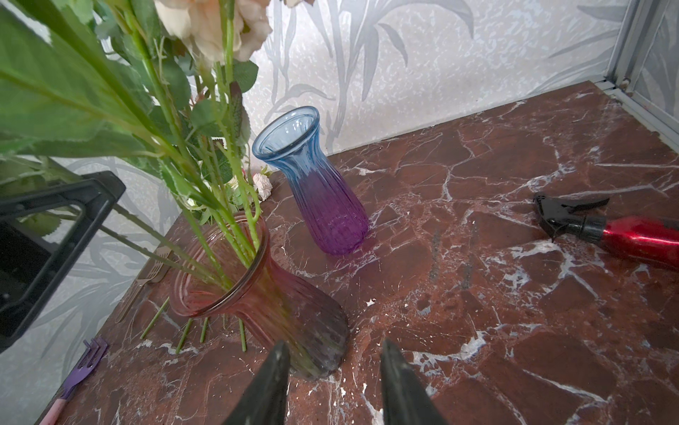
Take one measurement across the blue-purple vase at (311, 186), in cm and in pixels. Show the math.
True size: about 23.1 cm
Opposite edges: (278, 117), (343, 254)
Size in pixels = sqrt((343 - 278)^2 + (254 - 117)^2) = 152 px
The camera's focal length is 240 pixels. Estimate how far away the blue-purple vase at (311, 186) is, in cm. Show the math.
Depth = focal length * true size / size in pixels = 240 * 23.1 / 152 = 36.5 cm
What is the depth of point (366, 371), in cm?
30.5
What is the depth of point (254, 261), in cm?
18.6
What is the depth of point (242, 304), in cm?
19.8
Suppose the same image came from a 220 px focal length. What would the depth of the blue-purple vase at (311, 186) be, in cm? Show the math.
Depth = focal length * true size / size in pixels = 220 * 23.1 / 152 = 33.4 cm
